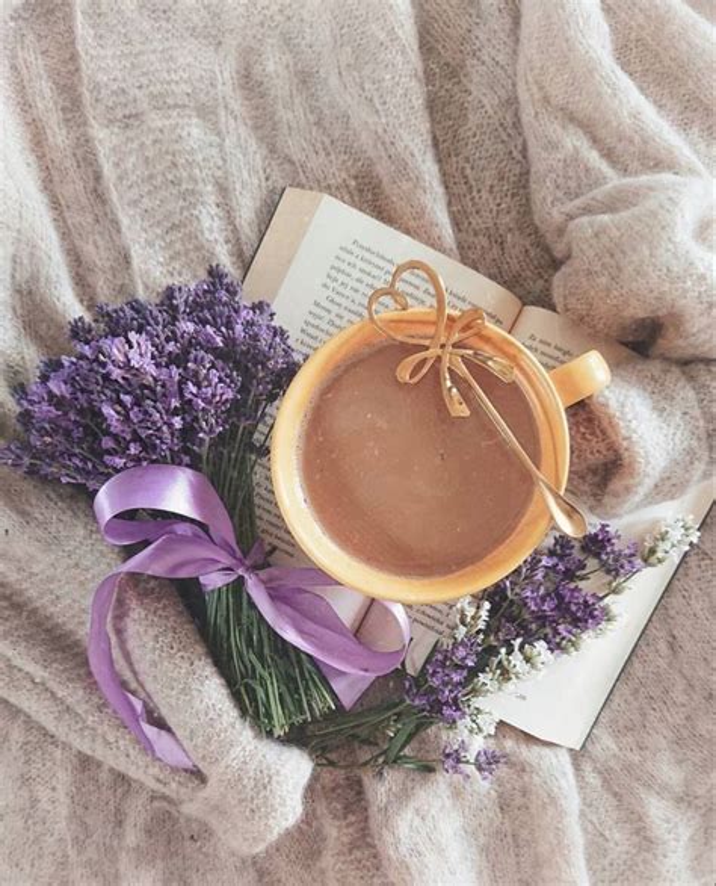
Q: depth from camera for the point at column 518, row 226
In meters, please. Format: JSON
A: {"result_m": 0.661}
Q: At what distance from the camera does the lavender sprig at pixel column 499, row 652 appear in meters? Format: JSON
A: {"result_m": 0.600}
Q: Compute the depth of the purple satin ribbon at pixel column 215, row 573 in camera coordinates. In meters, please. Format: JSON
A: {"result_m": 0.591}
Q: What's the as-the-crow-flies distance from the gold spoon at pixel column 544, row 486 to the yellow mug at pixel column 533, row 517 in meters? Format: JSON
A: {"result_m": 0.026}
Q: how far between the lavender sprig at pixel column 499, row 652 and the book page at pixel column 334, row 297
In meters, please. Format: JSON
A: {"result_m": 0.185}
Q: Give me the range from the camera to the book page at pixel column 334, row 297. In meters, please. Format: JSON
A: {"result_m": 0.659}
